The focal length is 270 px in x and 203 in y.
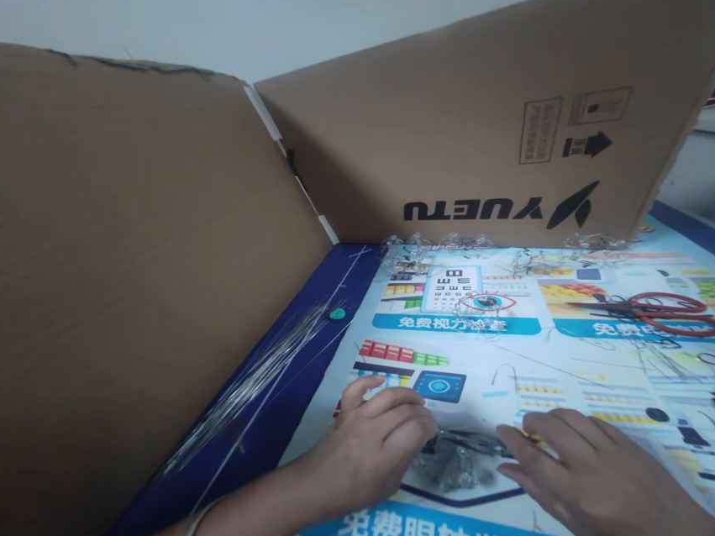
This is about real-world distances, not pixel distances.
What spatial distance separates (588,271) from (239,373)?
1.989 feet

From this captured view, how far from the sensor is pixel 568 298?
0.37 metres

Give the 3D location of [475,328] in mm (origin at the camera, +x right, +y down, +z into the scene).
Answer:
(174, 119, 368)

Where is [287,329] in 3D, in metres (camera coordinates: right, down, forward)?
(-0.117, 0.143, 0.485)

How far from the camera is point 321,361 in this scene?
40.0 cm

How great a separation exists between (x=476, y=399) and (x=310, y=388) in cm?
21.1

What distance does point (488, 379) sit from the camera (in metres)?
0.30

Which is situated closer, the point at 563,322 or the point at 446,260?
the point at 563,322

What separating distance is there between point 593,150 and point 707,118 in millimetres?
532

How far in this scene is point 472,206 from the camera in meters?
0.51

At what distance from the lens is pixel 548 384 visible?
0.27 metres

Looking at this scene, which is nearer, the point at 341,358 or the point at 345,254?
the point at 341,358

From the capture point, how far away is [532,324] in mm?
348

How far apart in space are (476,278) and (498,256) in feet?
0.32

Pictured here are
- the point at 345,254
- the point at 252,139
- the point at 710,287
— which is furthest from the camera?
the point at 345,254

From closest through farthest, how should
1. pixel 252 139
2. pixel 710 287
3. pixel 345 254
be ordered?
pixel 710 287
pixel 252 139
pixel 345 254

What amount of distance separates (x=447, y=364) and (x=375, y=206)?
47.3 cm

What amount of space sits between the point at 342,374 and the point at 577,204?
0.53m

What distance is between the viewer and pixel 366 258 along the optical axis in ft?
2.15

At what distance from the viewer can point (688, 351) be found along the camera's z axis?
0.833 ft

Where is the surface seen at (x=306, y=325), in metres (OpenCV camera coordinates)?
(-0.087, 0.134, 0.487)

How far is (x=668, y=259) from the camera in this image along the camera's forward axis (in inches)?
15.08

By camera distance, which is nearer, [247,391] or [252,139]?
[247,391]
